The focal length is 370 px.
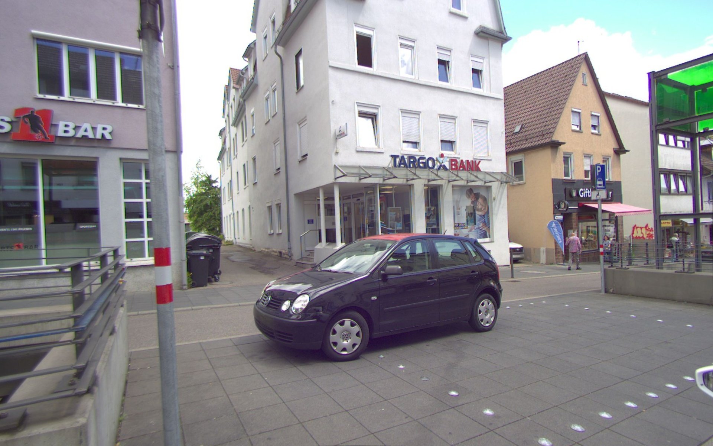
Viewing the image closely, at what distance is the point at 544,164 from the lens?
787 inches

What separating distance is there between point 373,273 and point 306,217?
1288 centimetres

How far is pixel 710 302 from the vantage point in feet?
25.0

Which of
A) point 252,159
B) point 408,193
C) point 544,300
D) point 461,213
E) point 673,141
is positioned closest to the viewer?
point 544,300

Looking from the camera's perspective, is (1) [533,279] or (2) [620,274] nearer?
(2) [620,274]

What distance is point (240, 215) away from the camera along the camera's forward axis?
95.4ft

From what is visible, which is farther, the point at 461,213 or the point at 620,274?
the point at 461,213

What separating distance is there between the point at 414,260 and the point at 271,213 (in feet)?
49.7

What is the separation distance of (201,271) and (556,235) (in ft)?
57.9

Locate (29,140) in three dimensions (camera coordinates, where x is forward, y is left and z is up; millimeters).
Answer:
(9054, 8165, 2018)

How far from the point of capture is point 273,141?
62.6 feet

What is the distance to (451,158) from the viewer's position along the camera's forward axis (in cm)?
1524

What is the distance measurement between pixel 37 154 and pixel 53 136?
625 millimetres

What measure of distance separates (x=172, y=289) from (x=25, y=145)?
487 cm

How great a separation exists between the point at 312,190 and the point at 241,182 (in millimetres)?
12617

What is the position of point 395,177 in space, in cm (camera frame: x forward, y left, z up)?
(1455, -146, 186)

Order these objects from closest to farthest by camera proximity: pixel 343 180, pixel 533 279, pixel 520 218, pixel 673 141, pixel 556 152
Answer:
1. pixel 533 279
2. pixel 343 180
3. pixel 556 152
4. pixel 520 218
5. pixel 673 141

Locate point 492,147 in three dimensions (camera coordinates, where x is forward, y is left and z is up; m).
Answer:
(17.46, -6.37, 3.58)

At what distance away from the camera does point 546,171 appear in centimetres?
1991

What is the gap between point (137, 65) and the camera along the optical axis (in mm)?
1739

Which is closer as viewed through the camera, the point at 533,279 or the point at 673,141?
the point at 533,279

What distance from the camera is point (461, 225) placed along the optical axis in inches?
650

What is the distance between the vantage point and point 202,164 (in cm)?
6933
